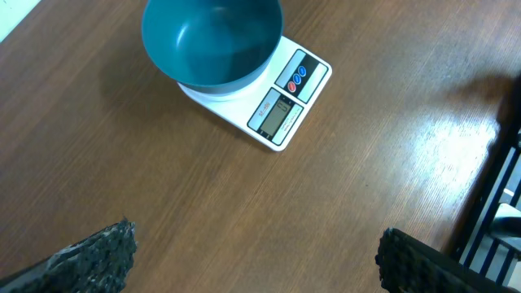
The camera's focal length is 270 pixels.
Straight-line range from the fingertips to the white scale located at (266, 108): 29 cm.
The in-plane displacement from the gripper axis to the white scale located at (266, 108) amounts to 1 cm to the right and 4 cm down.
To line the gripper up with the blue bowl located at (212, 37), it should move 7 cm to the left and 5 cm up.
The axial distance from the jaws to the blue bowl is 34 cm.
